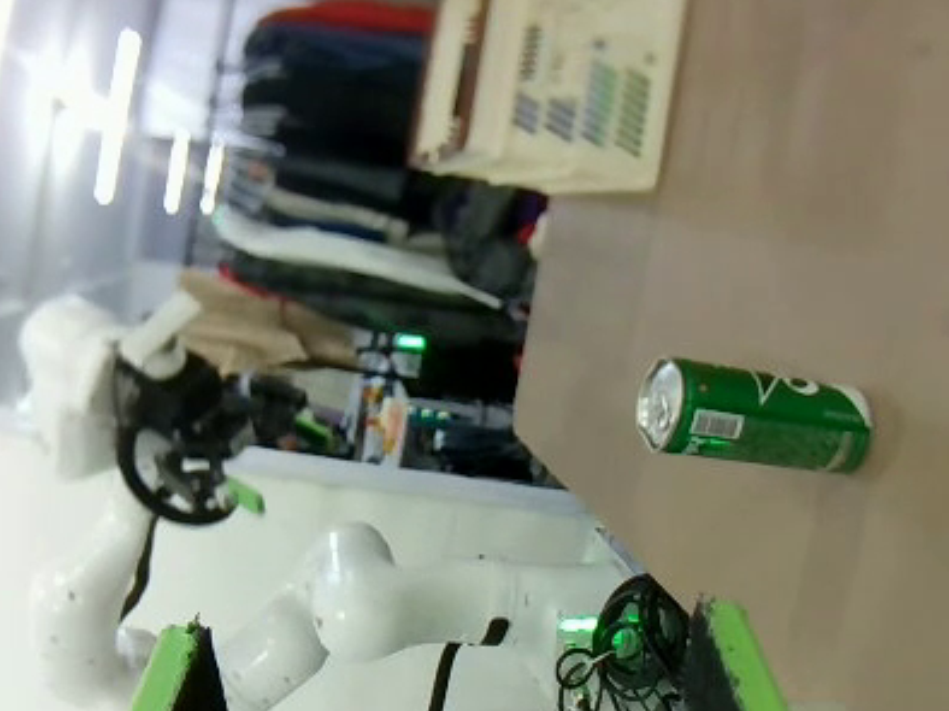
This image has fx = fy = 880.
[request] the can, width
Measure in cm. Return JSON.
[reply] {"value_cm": 4.8}
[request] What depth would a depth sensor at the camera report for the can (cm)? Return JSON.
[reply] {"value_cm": 43.6}
